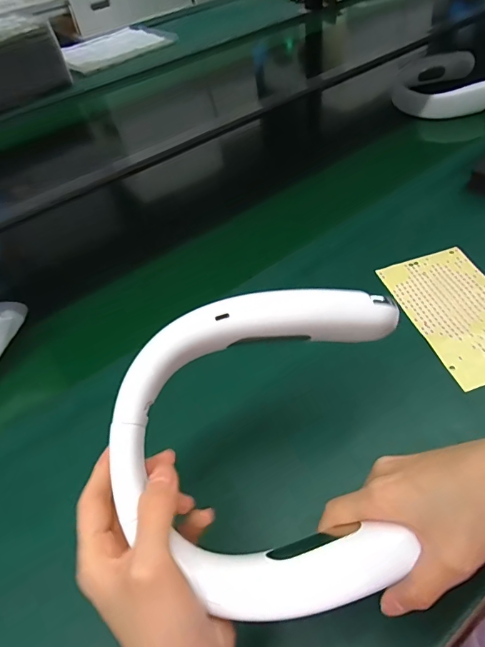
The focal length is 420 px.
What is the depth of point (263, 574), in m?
0.236
